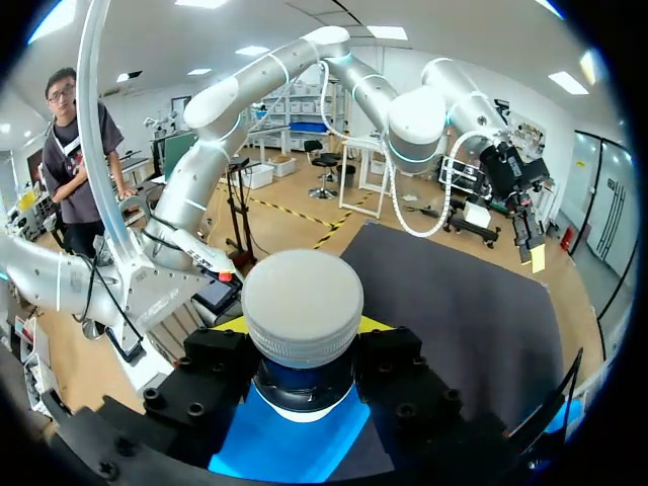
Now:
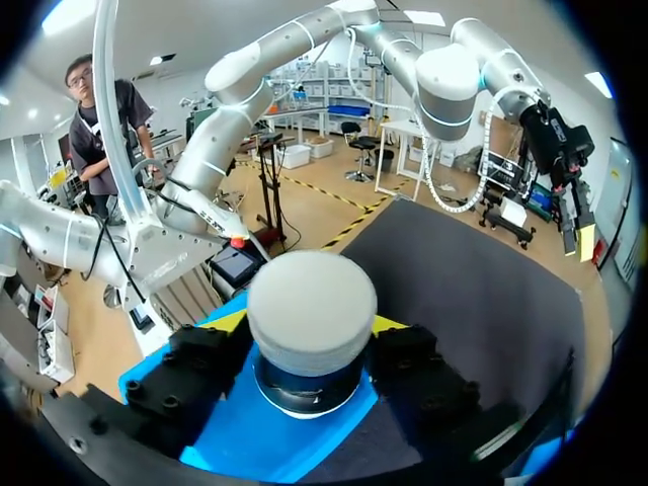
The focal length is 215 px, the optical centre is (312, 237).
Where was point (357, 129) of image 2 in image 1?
[319, 146]
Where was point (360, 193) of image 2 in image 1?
[325, 211]
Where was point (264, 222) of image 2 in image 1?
[234, 245]
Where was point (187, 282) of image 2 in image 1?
[178, 316]
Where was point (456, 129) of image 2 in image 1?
[422, 164]
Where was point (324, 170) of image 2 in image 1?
[288, 189]
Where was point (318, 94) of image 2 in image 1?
[279, 112]
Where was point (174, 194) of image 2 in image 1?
[160, 233]
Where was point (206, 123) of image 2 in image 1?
[185, 159]
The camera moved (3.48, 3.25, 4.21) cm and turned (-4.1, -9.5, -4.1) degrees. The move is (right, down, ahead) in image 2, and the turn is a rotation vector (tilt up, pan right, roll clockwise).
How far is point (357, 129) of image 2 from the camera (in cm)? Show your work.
Same point in image 1: (319, 146)
Lens distortion: too large to triangulate
Estimated depth ≈ 234.6 cm
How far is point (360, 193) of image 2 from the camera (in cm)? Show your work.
Same point in image 1: (325, 211)
Lens distortion: small
Corrected for the turn = (325, 211) rotated by (4.1, 9.5, 4.1) degrees = (364, 197)
Shift in x = 364 − 360 = 4 px, too small to triangulate
Estimated depth ≈ 210.2 cm
